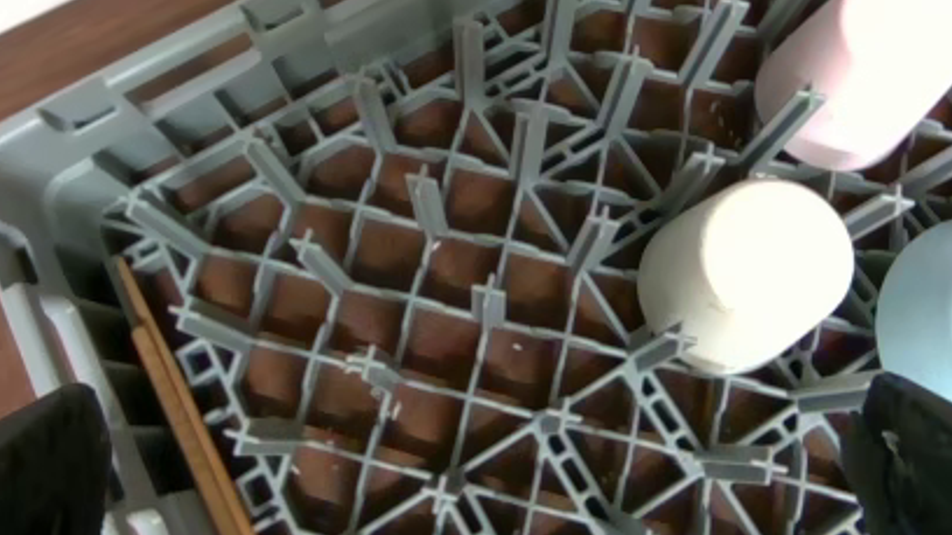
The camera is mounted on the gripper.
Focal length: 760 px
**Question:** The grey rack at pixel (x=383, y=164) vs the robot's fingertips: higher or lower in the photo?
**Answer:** The grey rack at pixel (x=383, y=164) is higher in the photo.

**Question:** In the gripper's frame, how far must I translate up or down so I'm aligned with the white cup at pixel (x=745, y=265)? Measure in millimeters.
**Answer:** It's 77 millimeters down.

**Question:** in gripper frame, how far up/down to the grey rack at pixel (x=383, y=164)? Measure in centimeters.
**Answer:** It's 9.2 centimeters down in the gripper's frame.

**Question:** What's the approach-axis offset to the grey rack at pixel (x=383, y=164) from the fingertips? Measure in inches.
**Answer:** Approx. 11.5 inches.

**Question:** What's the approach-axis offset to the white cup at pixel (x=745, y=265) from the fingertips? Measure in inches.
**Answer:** Approx. 6.6 inches.

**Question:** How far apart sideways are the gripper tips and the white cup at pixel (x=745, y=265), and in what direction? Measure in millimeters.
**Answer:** About 102 millimeters to the right, I think.

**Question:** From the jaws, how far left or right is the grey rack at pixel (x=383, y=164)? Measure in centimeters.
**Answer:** That's 4.6 centimeters to the left.

